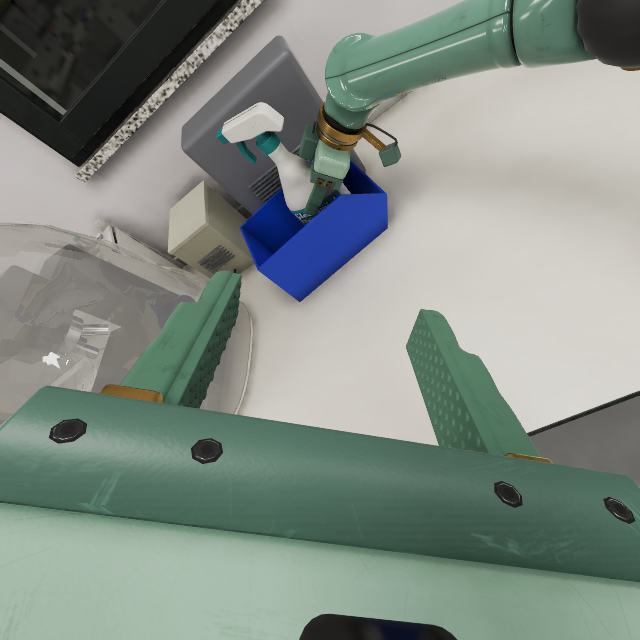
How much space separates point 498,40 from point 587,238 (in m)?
0.266

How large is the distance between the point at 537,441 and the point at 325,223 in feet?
3.378

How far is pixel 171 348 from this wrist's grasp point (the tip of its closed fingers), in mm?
72

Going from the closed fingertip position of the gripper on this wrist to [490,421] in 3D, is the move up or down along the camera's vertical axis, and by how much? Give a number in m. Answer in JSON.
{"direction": "down", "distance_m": 0.030}

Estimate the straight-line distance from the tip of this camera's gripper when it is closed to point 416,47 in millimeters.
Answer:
361

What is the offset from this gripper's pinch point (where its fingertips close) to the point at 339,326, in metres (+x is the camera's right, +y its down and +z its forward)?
(0.030, 0.014, 0.466)

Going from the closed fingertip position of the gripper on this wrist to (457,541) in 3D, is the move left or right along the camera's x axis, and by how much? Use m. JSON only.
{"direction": "right", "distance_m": 0.016}

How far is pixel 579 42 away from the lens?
0.286 metres

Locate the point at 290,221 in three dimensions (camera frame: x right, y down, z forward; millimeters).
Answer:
(-59, -195, 727)

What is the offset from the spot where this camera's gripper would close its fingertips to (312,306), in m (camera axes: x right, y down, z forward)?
(-0.017, -0.022, 0.521)

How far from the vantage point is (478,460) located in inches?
2.64

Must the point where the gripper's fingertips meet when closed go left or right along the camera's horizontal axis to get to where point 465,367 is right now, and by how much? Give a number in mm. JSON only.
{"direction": "right", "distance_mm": 43}

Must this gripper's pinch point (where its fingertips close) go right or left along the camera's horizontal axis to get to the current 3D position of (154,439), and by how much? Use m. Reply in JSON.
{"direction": "left", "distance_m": 0.029}

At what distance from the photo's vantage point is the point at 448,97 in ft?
2.315

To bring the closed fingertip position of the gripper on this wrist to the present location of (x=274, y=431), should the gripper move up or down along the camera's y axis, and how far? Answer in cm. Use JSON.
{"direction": "down", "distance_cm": 2.3}

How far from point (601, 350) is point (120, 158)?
0.893 m

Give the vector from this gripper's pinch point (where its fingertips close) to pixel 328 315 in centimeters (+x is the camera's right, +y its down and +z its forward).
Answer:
(1.2, -0.5, 49.0)

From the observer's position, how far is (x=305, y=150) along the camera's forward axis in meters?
0.543

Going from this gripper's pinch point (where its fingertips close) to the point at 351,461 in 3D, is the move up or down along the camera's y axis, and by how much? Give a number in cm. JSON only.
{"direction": "down", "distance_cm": 2.7}

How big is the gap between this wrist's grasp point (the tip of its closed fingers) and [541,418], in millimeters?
366
